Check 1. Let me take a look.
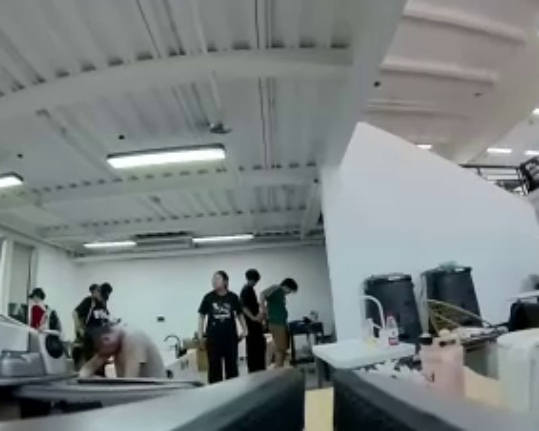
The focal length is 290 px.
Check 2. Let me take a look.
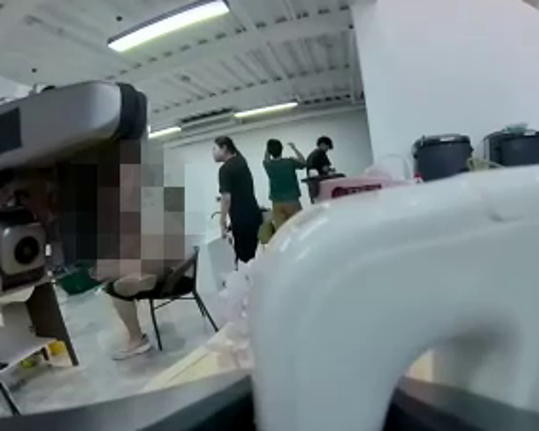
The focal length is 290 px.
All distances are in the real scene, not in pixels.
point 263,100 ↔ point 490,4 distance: 3.5 m
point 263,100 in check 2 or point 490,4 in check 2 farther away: point 263,100 in check 2
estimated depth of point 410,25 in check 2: 2.4 m
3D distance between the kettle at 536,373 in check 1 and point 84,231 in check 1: 6.1 m
